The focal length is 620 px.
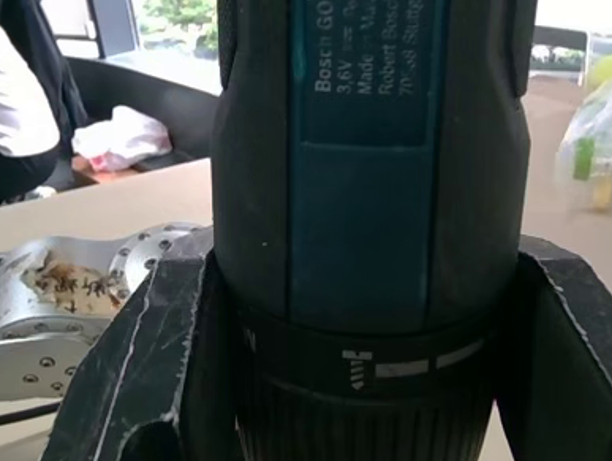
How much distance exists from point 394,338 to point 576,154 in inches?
19.92

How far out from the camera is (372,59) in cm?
6.0

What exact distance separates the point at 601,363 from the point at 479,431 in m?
0.03

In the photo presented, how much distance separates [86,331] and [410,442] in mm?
203

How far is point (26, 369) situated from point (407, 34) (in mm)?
245

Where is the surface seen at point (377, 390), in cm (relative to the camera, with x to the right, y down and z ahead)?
(0.8, 1.8, 7.3)

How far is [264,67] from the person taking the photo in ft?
0.20

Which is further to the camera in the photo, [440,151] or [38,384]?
[38,384]

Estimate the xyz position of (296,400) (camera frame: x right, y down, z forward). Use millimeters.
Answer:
(-1, 20, 76)

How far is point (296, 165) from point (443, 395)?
0.03 meters

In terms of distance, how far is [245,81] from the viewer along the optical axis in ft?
0.21

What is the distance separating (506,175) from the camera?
6.7 cm

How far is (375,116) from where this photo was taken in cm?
6.2

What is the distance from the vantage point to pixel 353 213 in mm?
65

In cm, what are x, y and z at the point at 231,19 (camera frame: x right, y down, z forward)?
(-0.8, -2.2, 6.3)

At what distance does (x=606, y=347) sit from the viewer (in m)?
0.06

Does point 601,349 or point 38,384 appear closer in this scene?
point 601,349

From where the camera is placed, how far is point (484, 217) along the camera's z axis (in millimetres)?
67

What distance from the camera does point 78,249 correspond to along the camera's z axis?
0.27 m

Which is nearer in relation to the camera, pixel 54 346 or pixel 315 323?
pixel 315 323

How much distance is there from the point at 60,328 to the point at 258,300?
20.4 centimetres
